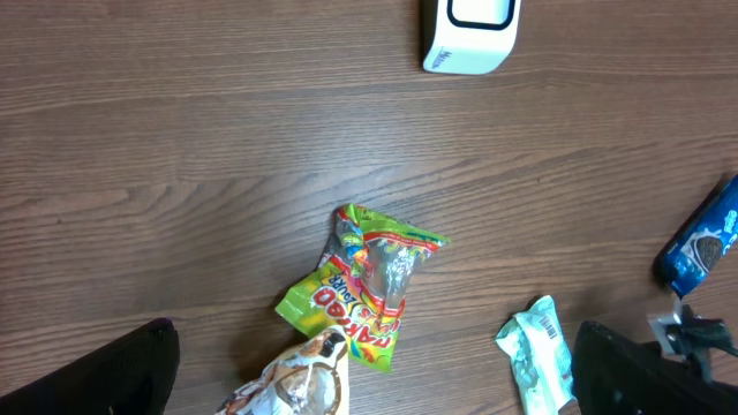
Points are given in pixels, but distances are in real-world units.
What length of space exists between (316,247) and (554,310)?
288 millimetres

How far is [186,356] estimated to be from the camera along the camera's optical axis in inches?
14.68

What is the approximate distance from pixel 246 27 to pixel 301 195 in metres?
0.189

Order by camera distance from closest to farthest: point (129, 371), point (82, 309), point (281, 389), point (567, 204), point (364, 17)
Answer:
point (129, 371) < point (281, 389) < point (82, 309) < point (364, 17) < point (567, 204)

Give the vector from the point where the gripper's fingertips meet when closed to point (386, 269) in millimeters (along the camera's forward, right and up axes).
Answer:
(268, 16, -25)

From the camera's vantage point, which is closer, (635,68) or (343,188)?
(343,188)

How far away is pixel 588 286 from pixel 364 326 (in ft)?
0.964

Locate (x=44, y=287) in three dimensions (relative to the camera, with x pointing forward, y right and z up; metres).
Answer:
(0.352, -0.311, -0.075)

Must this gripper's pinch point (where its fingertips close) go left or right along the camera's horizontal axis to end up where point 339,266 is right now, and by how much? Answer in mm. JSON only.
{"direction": "left", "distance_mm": 31}

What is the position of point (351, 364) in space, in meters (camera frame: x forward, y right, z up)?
(0.404, -0.022, -0.169)

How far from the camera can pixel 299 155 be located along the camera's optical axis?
0.403m

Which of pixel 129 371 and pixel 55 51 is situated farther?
pixel 55 51

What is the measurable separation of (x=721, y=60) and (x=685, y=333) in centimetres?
43.2

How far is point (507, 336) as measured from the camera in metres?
0.437

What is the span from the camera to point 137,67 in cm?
37.6

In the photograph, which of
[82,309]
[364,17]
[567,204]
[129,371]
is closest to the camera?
[129,371]

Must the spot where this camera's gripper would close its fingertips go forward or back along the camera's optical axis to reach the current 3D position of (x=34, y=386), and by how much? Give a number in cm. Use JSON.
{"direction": "back", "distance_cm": 3.4}

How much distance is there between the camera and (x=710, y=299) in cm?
50.0

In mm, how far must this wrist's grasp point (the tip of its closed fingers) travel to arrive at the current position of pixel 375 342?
308

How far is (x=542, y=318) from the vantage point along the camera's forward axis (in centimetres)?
43.5

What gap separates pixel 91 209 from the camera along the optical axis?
362mm

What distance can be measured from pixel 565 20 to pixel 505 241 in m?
0.297

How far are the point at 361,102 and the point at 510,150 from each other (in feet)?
0.619

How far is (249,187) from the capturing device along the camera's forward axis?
39.2 cm

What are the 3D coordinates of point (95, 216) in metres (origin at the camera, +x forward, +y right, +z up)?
(0.363, -0.270, -0.007)

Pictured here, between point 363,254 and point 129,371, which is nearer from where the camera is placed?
point 129,371

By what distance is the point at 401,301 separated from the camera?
37.9cm
